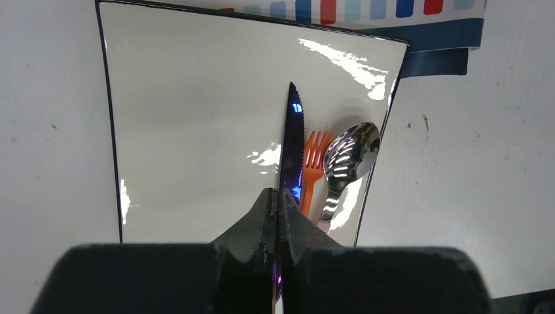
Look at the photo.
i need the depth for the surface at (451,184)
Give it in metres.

Approx. 0.292 m

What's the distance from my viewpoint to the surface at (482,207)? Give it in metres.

Approx. 0.306 m

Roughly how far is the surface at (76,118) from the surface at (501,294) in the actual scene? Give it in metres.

Approx. 0.501 m

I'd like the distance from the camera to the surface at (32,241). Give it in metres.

Approx. 0.254 m

